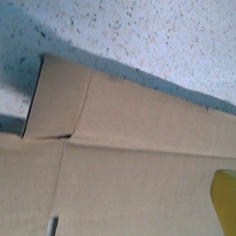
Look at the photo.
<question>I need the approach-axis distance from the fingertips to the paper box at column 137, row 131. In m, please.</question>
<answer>Looks like 0.09 metres.</answer>
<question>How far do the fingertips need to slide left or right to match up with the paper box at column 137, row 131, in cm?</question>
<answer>Roughly 4 centimetres to the right.</answer>
